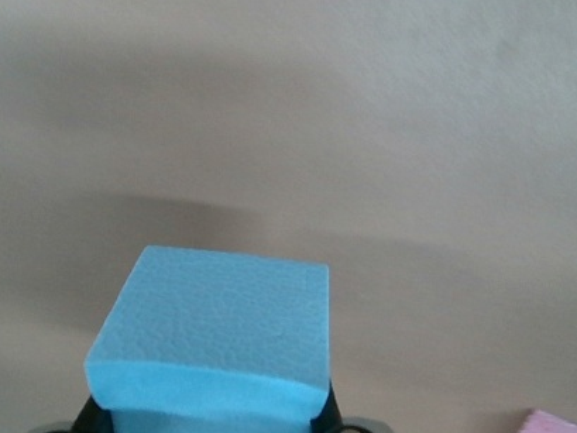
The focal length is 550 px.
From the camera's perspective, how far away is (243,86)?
0.238 meters

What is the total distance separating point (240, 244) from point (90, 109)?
0.092 metres

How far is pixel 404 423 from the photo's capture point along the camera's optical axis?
28.5 centimetres

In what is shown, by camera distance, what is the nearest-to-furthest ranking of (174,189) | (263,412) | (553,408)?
1. (263,412)
2. (174,189)
3. (553,408)

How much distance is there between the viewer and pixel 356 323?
269mm

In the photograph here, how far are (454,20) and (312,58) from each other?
0.202 ft

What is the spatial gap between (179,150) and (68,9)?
0.078m

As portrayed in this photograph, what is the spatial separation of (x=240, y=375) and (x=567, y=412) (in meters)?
0.227

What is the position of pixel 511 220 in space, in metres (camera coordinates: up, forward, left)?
(-0.002, 0.255, -0.101)

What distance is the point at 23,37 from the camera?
0.756 feet

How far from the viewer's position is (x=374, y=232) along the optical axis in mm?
256

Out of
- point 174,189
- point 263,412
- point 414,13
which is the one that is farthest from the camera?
point 174,189

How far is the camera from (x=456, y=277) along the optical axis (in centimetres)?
26.3

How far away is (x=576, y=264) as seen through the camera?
0.261 metres

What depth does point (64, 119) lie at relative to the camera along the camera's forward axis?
24.1 centimetres

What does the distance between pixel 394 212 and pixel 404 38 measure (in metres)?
0.077

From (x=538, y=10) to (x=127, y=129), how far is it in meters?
0.184

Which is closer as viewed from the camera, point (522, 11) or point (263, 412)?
point (263, 412)

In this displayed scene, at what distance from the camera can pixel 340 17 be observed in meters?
0.230

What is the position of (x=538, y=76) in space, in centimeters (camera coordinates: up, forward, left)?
(6.0, 23.7, -10.7)

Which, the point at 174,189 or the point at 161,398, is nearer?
the point at 161,398

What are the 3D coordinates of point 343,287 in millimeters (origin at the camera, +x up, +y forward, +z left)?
(-33, 264, -26)

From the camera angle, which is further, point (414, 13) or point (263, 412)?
point (414, 13)
